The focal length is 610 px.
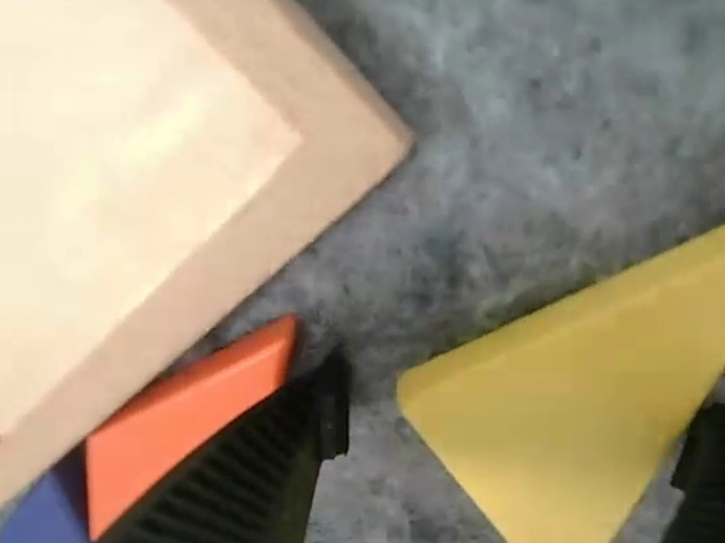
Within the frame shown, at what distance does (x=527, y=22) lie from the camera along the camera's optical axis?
88mm

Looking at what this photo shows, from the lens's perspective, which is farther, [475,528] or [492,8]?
[475,528]

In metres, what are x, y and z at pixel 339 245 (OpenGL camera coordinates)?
(-0.004, 0.005, -0.108)

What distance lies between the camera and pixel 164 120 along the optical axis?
9.8 centimetres

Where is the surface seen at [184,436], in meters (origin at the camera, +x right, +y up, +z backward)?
(-0.035, -0.033, -0.121)

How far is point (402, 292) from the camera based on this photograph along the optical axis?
112mm

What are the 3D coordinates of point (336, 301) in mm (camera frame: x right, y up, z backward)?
(-5, -6, -114)

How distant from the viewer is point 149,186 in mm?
104

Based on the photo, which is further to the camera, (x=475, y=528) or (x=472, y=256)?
(x=475, y=528)

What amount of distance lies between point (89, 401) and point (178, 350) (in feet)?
0.078

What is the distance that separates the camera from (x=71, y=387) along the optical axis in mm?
118

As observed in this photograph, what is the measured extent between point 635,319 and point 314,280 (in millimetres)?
55

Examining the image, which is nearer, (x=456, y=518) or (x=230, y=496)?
(x=230, y=496)

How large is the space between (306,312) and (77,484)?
0.070m

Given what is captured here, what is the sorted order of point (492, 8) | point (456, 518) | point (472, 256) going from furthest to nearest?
point (456, 518)
point (472, 256)
point (492, 8)

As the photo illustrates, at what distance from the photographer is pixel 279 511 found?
89 millimetres

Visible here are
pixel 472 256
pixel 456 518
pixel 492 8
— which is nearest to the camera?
pixel 492 8

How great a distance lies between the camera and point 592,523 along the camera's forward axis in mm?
122

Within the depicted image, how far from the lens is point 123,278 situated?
0.113 meters

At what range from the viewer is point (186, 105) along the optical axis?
0.317 ft

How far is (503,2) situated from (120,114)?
0.061 m

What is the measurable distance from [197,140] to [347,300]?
1.52 inches

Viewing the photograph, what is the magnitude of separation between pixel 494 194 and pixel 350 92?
31mm
